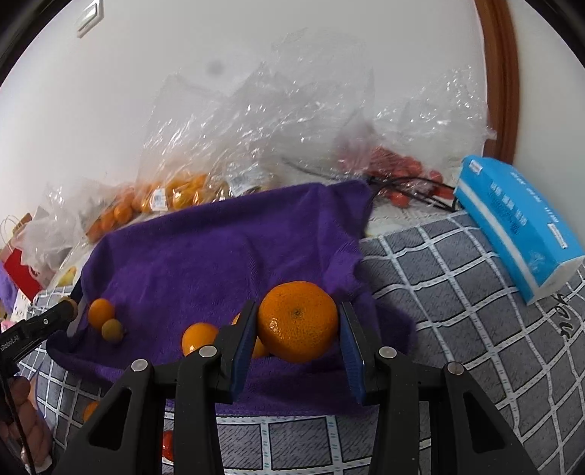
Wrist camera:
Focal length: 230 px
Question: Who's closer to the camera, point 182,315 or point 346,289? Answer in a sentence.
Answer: Between point 346,289 and point 182,315, the nearer to the camera turns out to be point 346,289.

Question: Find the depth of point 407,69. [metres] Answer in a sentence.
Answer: Point 407,69 is at a depth of 0.287 metres.

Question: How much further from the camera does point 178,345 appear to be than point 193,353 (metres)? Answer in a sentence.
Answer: Relative to point 193,353, point 178,345 is further back by 0.090 metres.

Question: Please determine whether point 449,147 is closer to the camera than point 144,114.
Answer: Yes

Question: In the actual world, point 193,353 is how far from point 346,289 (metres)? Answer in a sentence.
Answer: The distance from point 193,353 to point 346,289 is 0.096 metres.

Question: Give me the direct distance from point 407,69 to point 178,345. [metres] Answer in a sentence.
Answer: The real-world distance between point 407,69 and point 178,345 is approximately 0.492 metres.

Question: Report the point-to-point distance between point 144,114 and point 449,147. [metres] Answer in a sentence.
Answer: Measured point to point, point 144,114 and point 449,147 are 0.532 metres apart.

